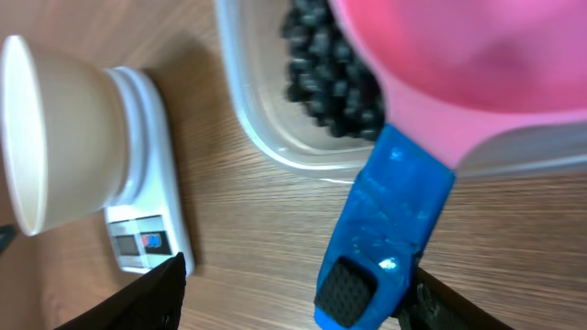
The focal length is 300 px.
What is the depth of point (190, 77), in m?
0.261
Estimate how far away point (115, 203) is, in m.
0.292
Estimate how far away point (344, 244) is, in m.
0.076
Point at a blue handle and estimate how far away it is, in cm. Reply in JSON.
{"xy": [402, 186], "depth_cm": 7.0}
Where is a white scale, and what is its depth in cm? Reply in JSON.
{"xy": [145, 227], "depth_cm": 29.4}
